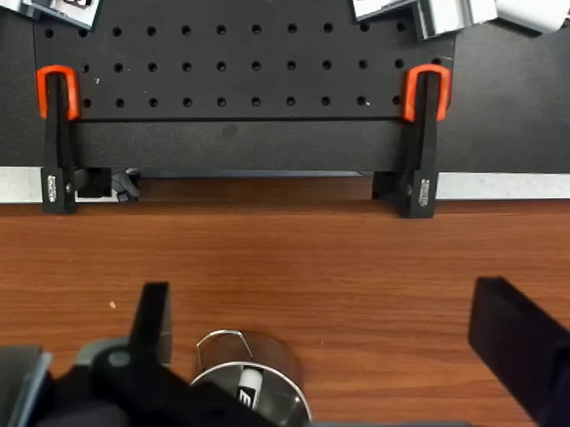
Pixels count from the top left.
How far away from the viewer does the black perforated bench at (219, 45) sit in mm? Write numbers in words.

Four hundred eleven millimetres.

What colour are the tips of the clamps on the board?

The clamp tips are orange-red.

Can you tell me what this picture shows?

It shows a downward view of a wood-grain surface with a metal cup holding a marker-like object, next to a dark perforated board held by two clamps, with dark gripper parts at the lower edge.

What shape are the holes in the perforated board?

The holes are round.

